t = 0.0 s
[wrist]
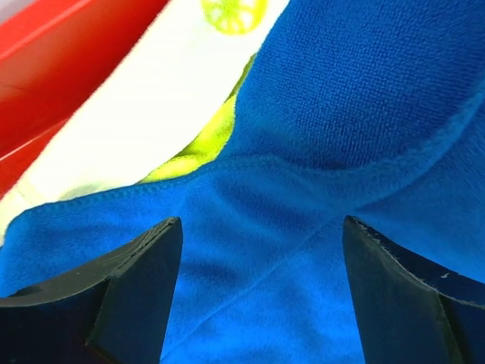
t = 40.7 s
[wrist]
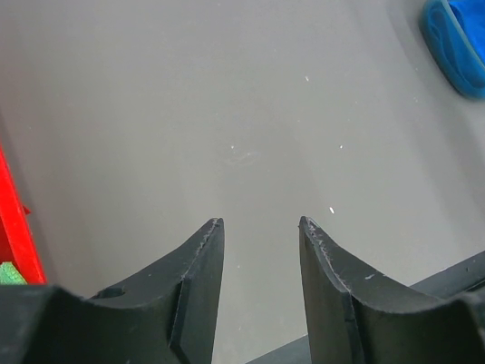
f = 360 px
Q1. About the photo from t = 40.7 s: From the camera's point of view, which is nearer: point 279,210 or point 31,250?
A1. point 31,250

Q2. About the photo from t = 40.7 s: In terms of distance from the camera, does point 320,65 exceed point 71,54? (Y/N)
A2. Y

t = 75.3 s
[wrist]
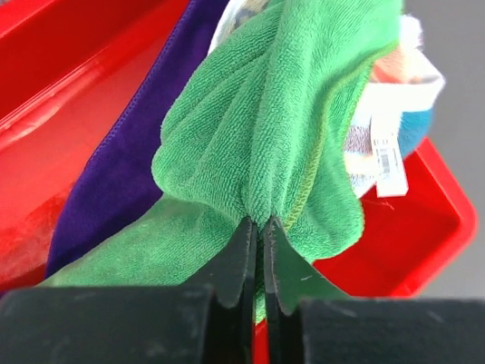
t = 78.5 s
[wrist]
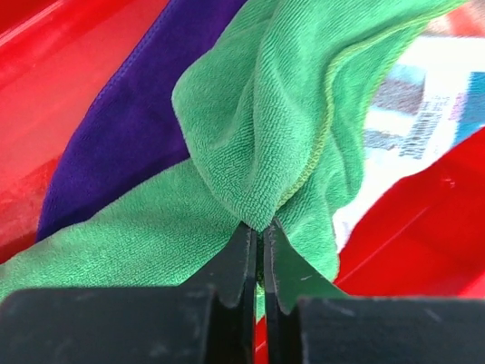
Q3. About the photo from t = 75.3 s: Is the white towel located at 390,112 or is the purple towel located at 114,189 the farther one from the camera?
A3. purple towel

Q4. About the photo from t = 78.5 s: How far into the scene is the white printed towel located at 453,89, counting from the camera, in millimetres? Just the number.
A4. 170

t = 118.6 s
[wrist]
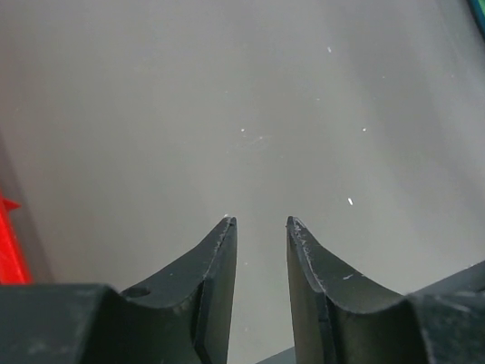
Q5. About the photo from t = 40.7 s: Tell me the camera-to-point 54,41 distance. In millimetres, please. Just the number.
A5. 403

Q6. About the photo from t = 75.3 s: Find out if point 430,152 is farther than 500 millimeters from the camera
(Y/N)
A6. N

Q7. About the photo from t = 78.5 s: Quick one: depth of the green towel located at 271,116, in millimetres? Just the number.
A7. 140

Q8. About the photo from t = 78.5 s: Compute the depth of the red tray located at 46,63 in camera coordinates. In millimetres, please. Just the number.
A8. 211

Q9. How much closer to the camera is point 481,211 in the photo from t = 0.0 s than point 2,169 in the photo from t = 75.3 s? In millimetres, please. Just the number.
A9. 142

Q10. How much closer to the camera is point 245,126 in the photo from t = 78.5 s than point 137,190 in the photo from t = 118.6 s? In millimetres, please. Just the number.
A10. 194

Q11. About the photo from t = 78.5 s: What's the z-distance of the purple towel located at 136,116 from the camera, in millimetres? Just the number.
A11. 221

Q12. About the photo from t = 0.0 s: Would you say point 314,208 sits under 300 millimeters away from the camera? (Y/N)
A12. Y

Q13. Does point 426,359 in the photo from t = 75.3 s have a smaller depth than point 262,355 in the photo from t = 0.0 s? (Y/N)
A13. Y

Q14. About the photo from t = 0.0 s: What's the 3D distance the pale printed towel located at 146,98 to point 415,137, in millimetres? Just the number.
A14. 123

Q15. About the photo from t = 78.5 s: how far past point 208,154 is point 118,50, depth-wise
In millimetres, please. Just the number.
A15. 65

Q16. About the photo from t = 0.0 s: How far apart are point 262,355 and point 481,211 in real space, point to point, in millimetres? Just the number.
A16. 119

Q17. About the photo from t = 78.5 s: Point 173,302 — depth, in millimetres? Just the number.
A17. 34

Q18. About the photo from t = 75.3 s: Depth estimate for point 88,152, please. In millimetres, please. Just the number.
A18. 275

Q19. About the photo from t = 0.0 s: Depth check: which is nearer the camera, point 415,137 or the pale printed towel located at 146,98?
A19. point 415,137

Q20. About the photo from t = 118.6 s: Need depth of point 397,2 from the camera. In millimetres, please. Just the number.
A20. 459

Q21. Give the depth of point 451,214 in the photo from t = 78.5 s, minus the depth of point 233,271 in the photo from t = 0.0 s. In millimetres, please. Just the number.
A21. 78

